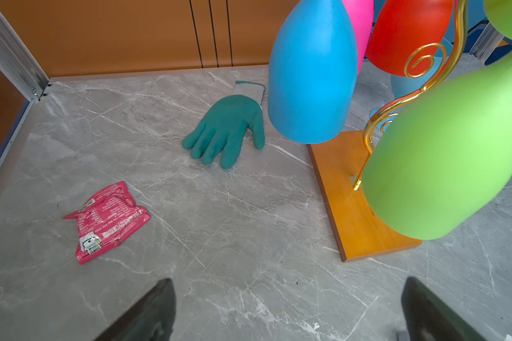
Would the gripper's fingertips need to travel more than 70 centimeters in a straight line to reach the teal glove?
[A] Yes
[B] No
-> B
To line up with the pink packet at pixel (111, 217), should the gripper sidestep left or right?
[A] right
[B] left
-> B
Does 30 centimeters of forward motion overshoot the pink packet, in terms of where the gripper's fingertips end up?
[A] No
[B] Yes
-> B
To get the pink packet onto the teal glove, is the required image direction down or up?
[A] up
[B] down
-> A
